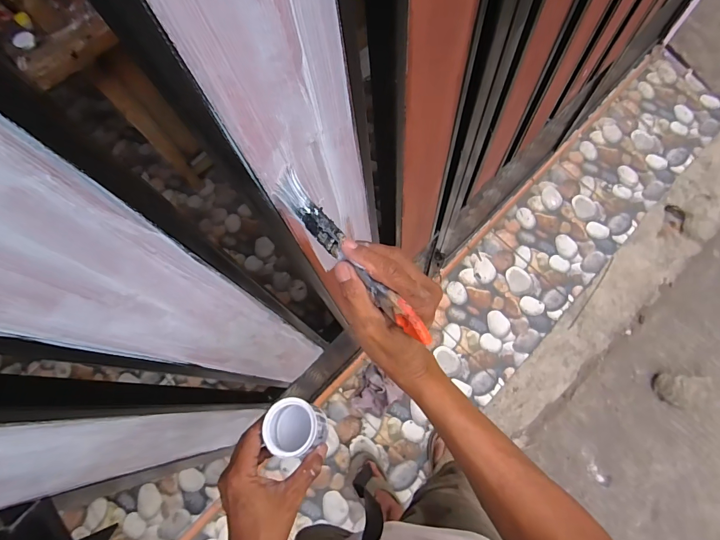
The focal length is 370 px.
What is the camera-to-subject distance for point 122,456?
1.351 feet

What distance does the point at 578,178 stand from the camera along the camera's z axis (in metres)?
1.45

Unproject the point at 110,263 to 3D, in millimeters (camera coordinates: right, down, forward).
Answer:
(-154, -4, 223)

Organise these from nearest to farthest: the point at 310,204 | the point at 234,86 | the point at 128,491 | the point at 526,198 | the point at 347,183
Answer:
the point at 234,86 < the point at 310,204 < the point at 347,183 < the point at 128,491 < the point at 526,198

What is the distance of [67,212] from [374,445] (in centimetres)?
121.8

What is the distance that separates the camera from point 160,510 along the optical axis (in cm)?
116.1

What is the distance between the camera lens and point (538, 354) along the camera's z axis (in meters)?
1.30

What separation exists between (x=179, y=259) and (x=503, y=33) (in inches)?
16.34

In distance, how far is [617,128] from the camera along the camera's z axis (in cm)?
150.1

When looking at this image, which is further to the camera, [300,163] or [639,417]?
[639,417]

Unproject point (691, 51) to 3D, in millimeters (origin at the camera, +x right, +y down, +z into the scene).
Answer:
(1602, -1058, 1784)

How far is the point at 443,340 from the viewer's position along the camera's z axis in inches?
52.16

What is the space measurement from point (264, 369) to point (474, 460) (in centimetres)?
38.1

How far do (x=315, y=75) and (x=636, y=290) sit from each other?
154.4cm

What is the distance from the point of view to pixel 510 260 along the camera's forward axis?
1.38m

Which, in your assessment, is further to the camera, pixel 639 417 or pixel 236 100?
pixel 639 417

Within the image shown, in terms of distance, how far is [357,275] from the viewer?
28.7cm

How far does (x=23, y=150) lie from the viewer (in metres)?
0.15

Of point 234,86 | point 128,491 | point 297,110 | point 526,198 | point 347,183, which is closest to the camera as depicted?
point 234,86

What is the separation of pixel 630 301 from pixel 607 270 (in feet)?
0.43

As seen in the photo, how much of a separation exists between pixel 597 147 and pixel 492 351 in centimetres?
93.4

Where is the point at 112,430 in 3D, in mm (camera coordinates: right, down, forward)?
(-245, 158, 361)
